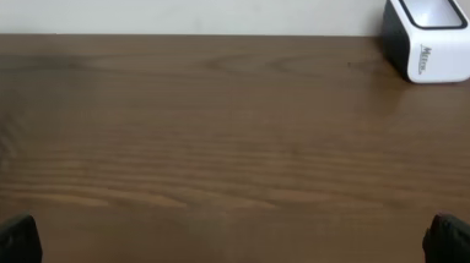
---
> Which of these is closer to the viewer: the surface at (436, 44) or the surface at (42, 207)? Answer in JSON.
{"result": "surface at (42, 207)"}
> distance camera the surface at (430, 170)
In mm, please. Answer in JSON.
{"result_mm": 368}
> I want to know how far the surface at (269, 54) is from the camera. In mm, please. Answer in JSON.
{"result_mm": 562}
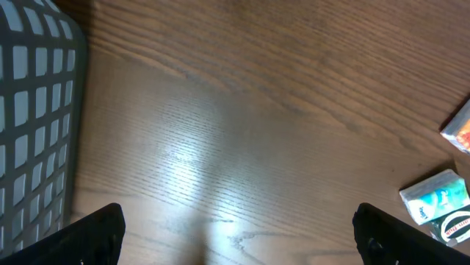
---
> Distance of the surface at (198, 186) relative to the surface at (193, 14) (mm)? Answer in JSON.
{"result_mm": 220}
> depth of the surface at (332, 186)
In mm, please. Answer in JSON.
{"result_mm": 348}
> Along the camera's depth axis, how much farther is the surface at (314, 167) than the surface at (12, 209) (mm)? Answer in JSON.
{"result_mm": 139}
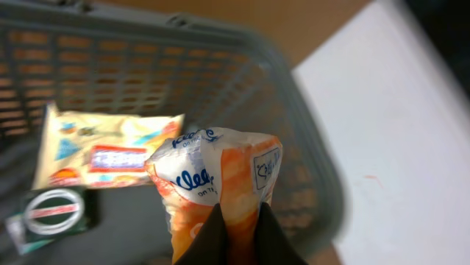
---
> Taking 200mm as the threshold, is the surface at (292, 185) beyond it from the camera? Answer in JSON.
{"result": true}
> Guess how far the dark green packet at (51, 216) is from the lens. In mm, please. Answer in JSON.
{"result_mm": 305}
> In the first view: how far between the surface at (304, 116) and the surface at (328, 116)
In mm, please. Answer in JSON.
{"result_mm": 27}
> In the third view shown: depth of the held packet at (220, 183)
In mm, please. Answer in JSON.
{"result_mm": 77}
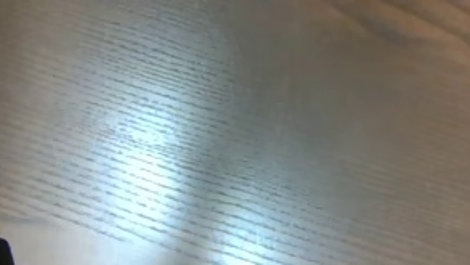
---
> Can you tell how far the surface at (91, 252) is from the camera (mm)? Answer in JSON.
{"result_mm": 367}
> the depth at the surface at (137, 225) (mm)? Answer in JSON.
{"result_mm": 358}
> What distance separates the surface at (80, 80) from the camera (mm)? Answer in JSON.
{"result_mm": 321}
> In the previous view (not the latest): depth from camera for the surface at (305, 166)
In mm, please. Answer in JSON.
{"result_mm": 338}
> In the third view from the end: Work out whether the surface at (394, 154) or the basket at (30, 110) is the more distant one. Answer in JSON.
{"result": "surface at (394, 154)"}
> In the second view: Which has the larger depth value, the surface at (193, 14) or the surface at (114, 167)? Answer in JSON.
{"result": "surface at (114, 167)"}
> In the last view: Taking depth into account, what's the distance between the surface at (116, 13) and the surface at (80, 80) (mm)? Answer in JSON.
{"result_mm": 48}
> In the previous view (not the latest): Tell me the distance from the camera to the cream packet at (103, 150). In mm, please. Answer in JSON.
{"result_mm": 369}
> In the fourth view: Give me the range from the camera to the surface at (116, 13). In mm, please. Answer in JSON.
{"result_mm": 305}
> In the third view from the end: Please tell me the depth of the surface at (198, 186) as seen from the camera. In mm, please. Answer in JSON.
{"result_mm": 335}
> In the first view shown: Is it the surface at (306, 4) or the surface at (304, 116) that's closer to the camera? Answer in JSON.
{"result": "surface at (304, 116)"}
